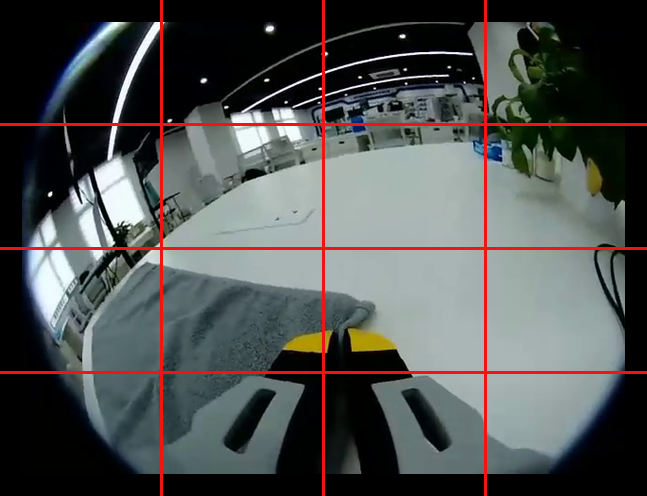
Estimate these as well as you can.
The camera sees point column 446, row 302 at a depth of 12.6 centimetres.
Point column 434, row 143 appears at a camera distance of 191.6 centimetres.
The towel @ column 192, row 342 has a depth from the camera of 14.6 centimetres.
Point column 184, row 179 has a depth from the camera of 368.4 centimetres.
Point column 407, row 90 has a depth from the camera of 478.1 centimetres.
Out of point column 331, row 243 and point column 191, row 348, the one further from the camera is point column 331, row 243.
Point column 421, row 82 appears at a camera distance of 442.0 centimetres.
